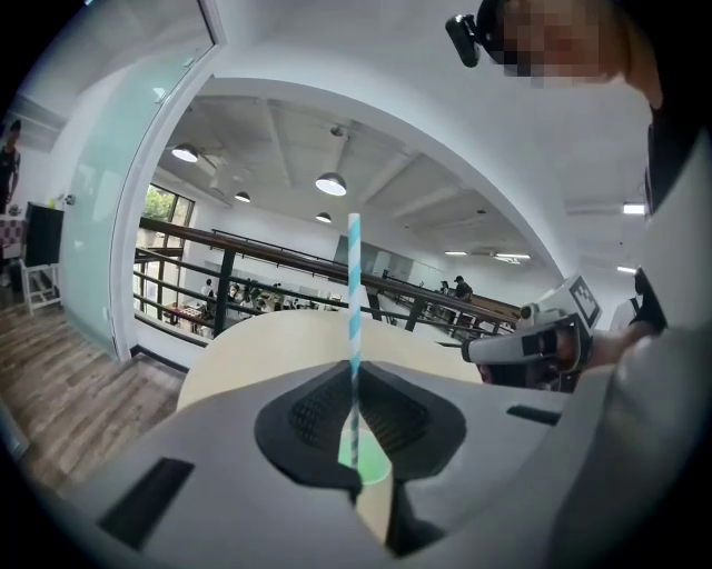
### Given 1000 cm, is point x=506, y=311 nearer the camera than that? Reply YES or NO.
YES

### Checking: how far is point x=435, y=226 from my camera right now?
Roughly 567.3 cm

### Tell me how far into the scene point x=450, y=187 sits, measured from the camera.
Roughly 342.0 cm

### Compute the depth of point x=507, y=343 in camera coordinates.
Roughly 10.4 cm

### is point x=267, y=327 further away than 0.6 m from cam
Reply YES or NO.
NO

